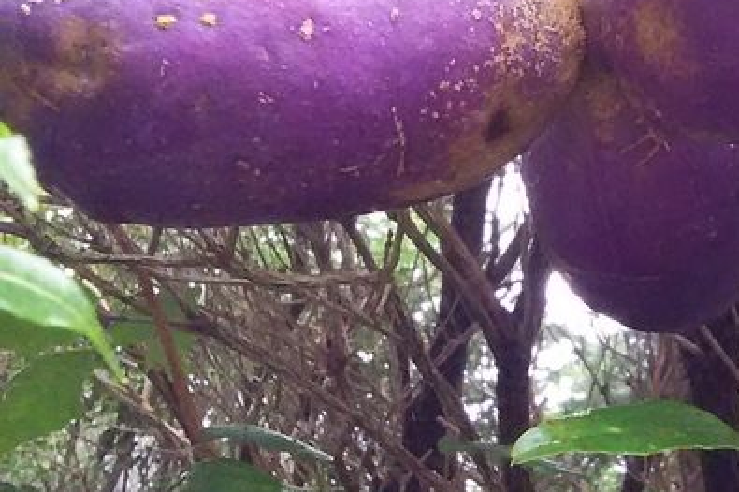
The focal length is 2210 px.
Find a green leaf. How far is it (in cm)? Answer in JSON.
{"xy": [625, 433], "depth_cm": 45.5}
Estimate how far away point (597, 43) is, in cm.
43.1
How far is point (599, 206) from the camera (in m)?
0.451
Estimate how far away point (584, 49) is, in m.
0.435
